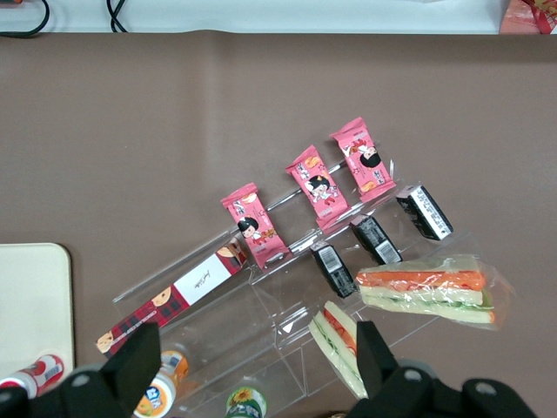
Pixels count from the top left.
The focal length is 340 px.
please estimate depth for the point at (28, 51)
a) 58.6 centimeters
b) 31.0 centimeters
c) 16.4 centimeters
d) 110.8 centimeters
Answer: a) 58.6 centimeters
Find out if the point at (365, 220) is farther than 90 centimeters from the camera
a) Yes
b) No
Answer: b) No
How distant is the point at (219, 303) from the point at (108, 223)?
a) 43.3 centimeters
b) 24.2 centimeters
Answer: b) 24.2 centimeters
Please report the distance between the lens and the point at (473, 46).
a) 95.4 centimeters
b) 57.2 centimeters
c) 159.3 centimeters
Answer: b) 57.2 centimeters
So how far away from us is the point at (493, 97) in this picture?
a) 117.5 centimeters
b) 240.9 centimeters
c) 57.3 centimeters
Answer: c) 57.3 centimeters
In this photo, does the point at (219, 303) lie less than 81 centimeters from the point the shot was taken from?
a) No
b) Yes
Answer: b) Yes
